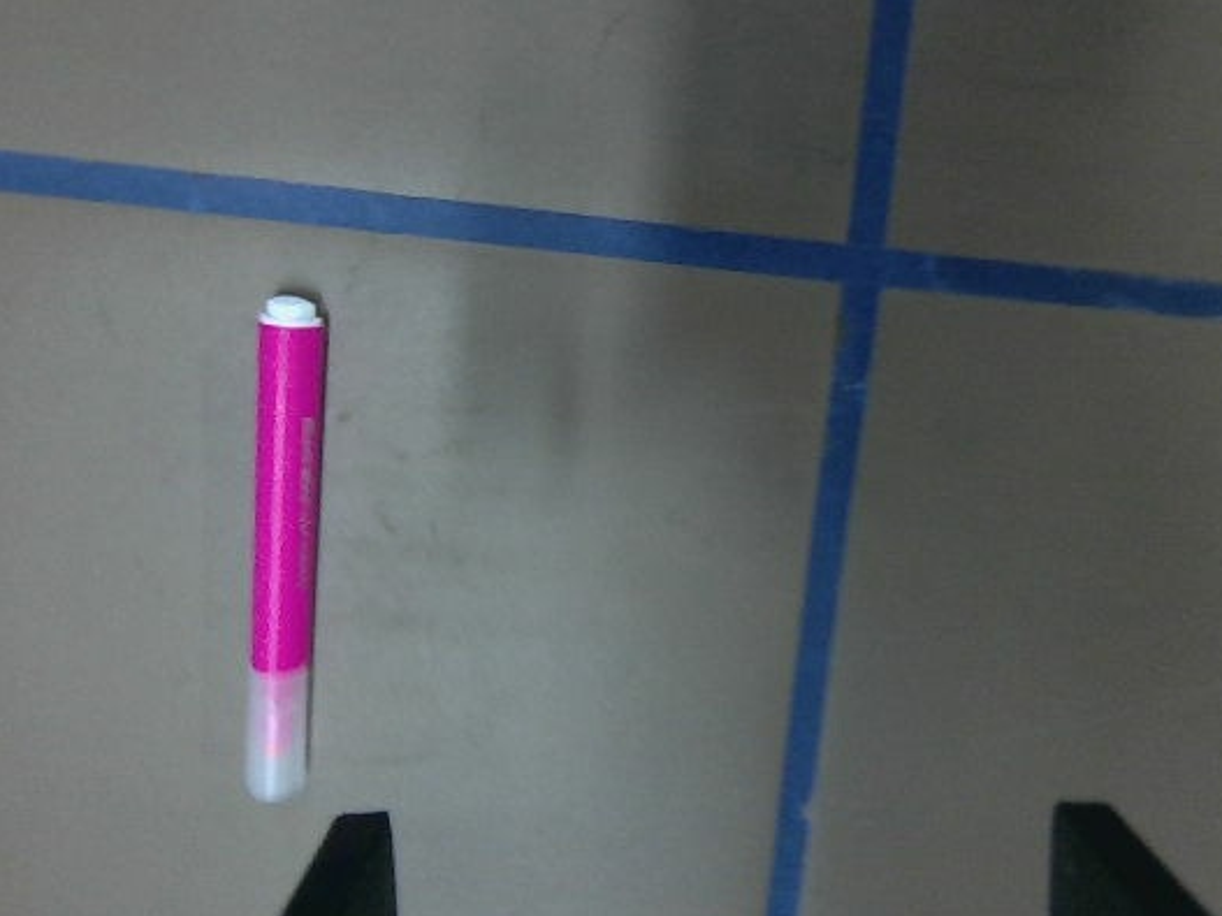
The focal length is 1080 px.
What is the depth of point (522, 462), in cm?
27.7
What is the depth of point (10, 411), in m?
0.272
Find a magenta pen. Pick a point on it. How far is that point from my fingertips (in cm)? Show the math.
Where the fingertips would meet: pixel (715, 830), depth ~ 16.0 cm
Magenta pen: pixel (293, 337), depth ~ 26.2 cm
Forward = object depth - fingertip depth = 26.2 - 16.0 = 10.2 cm
Right of the fingertips ~ -9.5 cm
Down from the fingertips ~ -8.4 cm
Straight-line distance = sqrt(forward**2 + right**2 + down**2) = sqrt(10.2**2 + (-9.5)**2 + (-8.4)**2) = 16.3 cm
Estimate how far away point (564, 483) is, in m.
0.279
